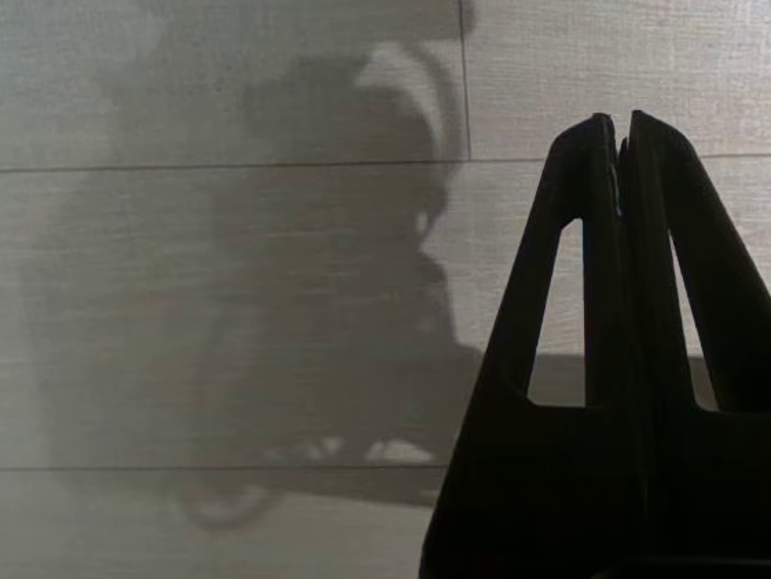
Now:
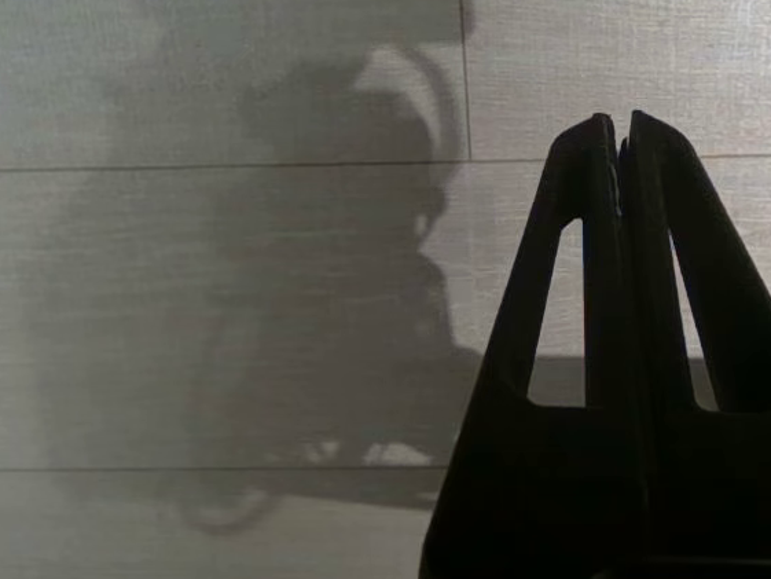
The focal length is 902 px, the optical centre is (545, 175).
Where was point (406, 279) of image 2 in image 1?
[406, 279]
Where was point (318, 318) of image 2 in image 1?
[318, 318]
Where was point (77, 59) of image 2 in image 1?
[76, 60]
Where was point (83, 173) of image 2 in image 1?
[82, 174]
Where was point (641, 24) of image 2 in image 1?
[641, 23]
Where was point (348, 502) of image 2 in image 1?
[349, 501]
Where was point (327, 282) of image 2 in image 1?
[327, 282]
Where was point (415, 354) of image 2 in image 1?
[416, 353]
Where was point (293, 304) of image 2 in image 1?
[293, 304]
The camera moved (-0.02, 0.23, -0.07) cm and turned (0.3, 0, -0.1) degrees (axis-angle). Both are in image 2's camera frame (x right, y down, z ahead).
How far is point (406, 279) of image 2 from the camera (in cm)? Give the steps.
In image 1: (406, 279)
Lens distortion: small
Corrected for the turn = (406, 279) rotated by (-0.3, 0, 0.1) degrees = (406, 284)
Disparity in y = 284 - 279 = 5 px, too small to triangulate
Depth by eye ≈ 49.0 cm
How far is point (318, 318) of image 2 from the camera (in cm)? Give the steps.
In image 1: (318, 318)
Lens distortion: small
Corrected for the turn = (318, 318) rotated by (-0.3, 0, 0.1) degrees = (318, 322)
Disparity in y = 322 - 318 = 4 px, too small to triangulate
Depth by eye ≈ 50.0 cm
